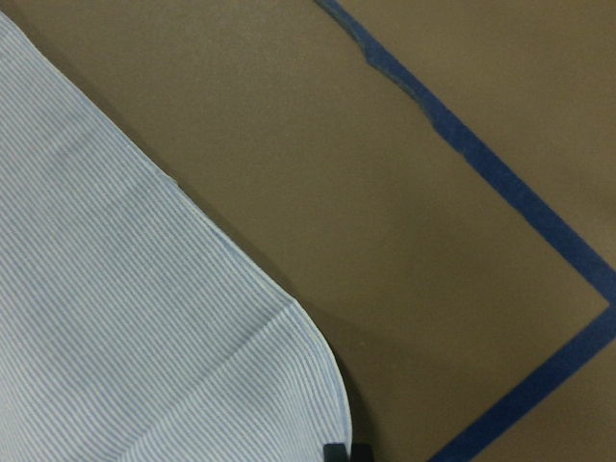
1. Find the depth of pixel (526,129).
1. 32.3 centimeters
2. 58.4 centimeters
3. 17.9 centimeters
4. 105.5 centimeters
3
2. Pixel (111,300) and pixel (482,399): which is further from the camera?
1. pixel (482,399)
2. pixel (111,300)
2
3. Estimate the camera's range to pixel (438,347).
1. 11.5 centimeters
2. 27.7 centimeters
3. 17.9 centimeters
3
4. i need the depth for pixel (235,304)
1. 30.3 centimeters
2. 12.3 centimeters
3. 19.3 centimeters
3
